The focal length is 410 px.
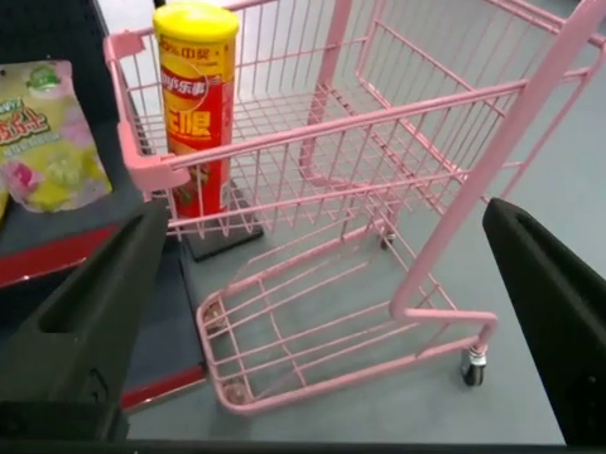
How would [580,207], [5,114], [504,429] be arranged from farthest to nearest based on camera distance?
[580,207]
[504,429]
[5,114]

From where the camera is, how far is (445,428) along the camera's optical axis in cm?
88.9

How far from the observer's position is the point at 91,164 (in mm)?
594

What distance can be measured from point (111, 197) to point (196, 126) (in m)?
0.333

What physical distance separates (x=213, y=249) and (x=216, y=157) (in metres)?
0.872

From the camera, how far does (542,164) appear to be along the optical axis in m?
1.564

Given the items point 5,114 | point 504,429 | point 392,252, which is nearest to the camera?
point 5,114

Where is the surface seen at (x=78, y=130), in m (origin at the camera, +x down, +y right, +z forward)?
(-0.133, -0.309, 0.556)

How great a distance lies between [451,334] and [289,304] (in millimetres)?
397

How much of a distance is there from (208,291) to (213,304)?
138mm

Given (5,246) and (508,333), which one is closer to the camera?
(5,246)

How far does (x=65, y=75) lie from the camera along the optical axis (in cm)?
52.1

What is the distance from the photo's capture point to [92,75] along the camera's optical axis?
717mm

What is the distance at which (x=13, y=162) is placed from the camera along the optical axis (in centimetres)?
55.4

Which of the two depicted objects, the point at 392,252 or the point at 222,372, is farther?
the point at 392,252

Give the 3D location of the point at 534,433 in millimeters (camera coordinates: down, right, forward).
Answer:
(439, 491, 887)

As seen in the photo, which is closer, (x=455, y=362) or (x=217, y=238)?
(x=455, y=362)

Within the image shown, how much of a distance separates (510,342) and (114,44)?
105.9 cm

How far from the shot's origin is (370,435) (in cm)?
87.9

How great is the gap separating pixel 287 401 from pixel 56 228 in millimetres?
545

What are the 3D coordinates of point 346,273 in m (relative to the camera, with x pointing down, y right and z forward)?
(0.122, 0.112, 1.089)

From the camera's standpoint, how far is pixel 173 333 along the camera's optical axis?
920 mm

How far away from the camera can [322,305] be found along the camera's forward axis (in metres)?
1.051
